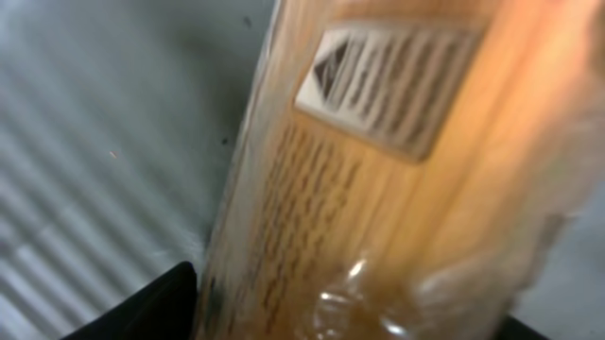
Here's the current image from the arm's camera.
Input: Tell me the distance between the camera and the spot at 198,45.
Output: approximately 0.089 m
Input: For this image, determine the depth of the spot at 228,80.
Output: approximately 0.091 m
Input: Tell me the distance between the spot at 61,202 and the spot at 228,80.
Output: approximately 0.072 m
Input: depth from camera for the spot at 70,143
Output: approximately 0.099 m
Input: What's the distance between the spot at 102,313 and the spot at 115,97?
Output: approximately 0.079 m
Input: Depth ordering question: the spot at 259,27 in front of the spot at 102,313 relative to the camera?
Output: yes
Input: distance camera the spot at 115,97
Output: approximately 0.094 m
